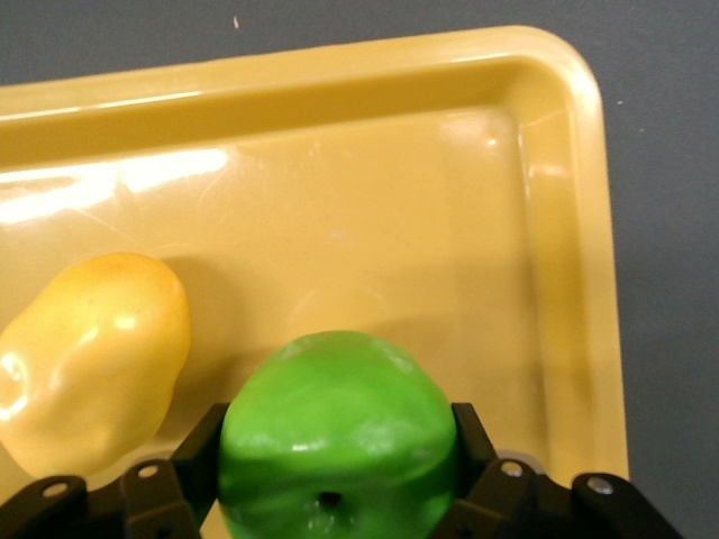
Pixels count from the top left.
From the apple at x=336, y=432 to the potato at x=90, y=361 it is 94 mm.
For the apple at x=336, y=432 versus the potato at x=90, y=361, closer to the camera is the apple.
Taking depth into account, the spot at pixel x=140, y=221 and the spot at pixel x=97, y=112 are 49 mm apart.
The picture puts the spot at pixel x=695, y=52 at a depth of 207 mm.
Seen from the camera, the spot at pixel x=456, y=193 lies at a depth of 205 mm.
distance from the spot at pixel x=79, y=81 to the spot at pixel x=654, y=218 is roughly 262 mm
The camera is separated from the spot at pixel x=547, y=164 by 194 mm.
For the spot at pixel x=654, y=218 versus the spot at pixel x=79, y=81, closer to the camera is the spot at pixel x=79, y=81.
